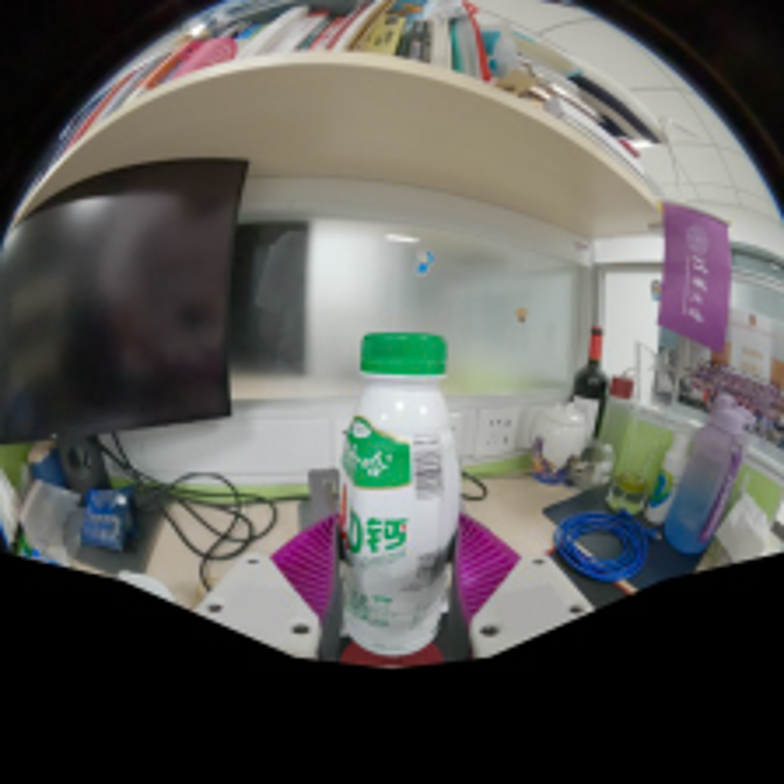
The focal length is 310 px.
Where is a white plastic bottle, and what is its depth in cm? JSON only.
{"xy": [400, 470], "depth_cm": 10.4}
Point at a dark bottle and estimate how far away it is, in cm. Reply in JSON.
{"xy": [589, 390], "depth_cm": 47.2}
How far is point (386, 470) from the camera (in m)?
0.104
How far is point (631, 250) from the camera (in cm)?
40.6
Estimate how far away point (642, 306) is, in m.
0.415
